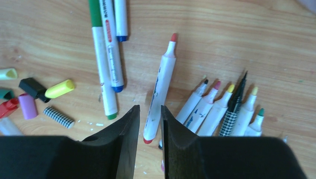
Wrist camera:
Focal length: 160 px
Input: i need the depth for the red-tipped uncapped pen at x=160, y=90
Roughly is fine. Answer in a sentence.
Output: The range from the camera to the red-tipped uncapped pen at x=160, y=90 is 15 cm.
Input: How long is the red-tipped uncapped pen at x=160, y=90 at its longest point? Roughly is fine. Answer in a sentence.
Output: At full length, the red-tipped uncapped pen at x=160, y=90 measures close to 12 cm.
